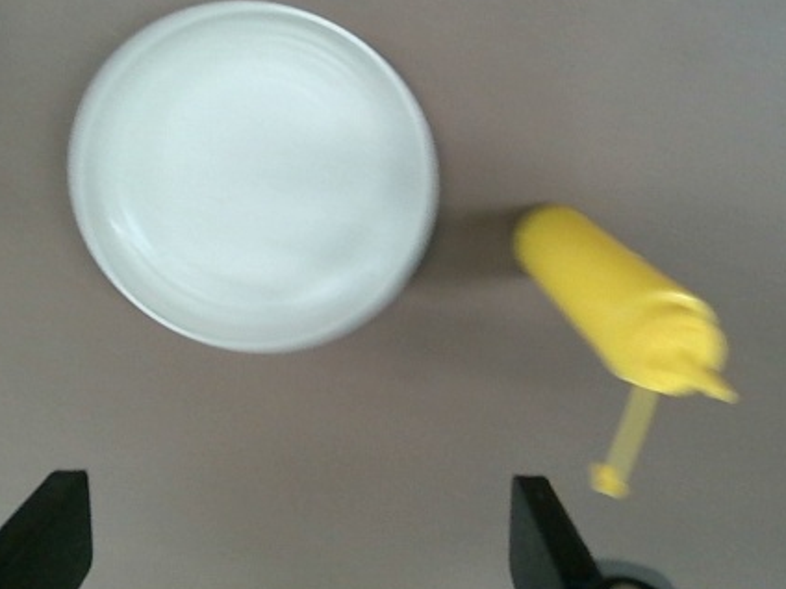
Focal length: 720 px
- How far is the yellow squeeze bottle from where the fingertips are?
- 0.204 meters
